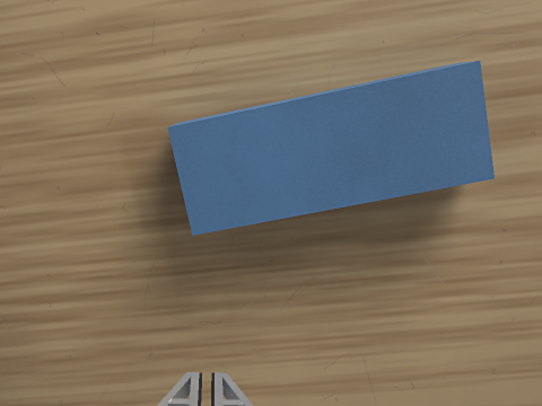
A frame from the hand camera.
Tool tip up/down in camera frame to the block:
up
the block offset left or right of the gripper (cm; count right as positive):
+4.4
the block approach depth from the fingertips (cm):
6.4
